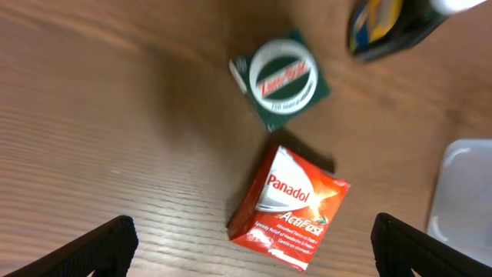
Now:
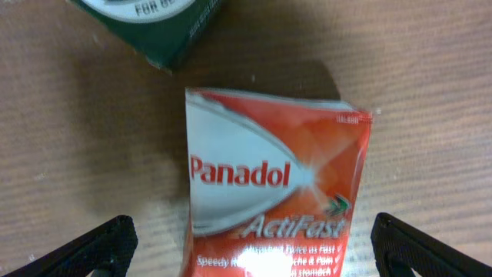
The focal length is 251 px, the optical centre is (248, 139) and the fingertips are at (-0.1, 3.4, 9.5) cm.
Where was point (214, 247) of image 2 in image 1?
[265, 219]
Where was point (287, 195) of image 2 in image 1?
[303, 206]
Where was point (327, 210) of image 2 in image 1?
[317, 221]
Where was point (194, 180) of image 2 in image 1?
[269, 185]
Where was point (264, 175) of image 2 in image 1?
[298, 194]
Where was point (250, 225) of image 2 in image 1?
[284, 215]
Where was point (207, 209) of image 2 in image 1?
[270, 200]
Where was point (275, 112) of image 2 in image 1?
[311, 169]
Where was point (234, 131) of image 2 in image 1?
[293, 170]
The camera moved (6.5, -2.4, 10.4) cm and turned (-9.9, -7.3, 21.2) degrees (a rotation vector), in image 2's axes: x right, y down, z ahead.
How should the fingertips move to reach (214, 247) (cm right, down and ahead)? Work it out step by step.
In image 1: (265, 219)
Lens distortion: small
With the camera's turn undone = (265, 219) rotated by (9.9, 7.3, -21.2) degrees = (316, 158)
Disparity in x = 316 - 214 = 102 px
Pixels from centre = 316 - 248 = 68 px
Depth = (focal length * move right - pixels from centre * move ahead) / disparity = (251 * 6.5 - 68 * 10.4) / 102 = (1631.5 - 707.2) / 102 = 924.3 / 102 = 9.1 cm
Right of the camera = (x - centre x) * depth / focal length = (214 - 248) * 9.1 / 251 = -1.2 cm
Down from the camera = (y - centre y) * depth / focal length = (247 - 139) * 9.1 / 251 = 3.9 cm
Offset = (right, down, depth) - fingertips = (-1.2, 3.9, 9.1) - (-0.1, 3.4, 9.5) = (-1.1, 0.5, -0.4) cm
Is that point where the fingertips would close? yes
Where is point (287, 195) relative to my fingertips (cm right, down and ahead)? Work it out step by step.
In image 1: (303, 206)
Lens distortion: small
With the camera's turn undone = (303, 206) rotated by (9.9, 7.3, -21.2) degrees = (349, 133)
Disparity in x = 349 - 287 = 62 px
Pixels from centre = 349 - 248 = 101 px
Depth = (focal length * move right - pixels from centre * move ahead) / disparity = (251 * 6.5 - 101 * 10.4) / 62 = (1631.5 - 1050.4) / 62 = 581.1 / 62 = 9.4 cm
Right of the camera = (x - centre x) * depth / focal length = (287 - 248) * 9.4 / 251 = 1.5 cm
Down from the camera = (y - centre y) * depth / focal length = (195 - 139) * 9.4 / 251 = 2.1 cm
Offset = (right, down, depth) - fingertips = (1.5, 2.1, 9.4) - (-0.1, 3.4, 9.5) = (1.6, -1.3, -0.1) cm
Is that point where the fingertips would close? maybe
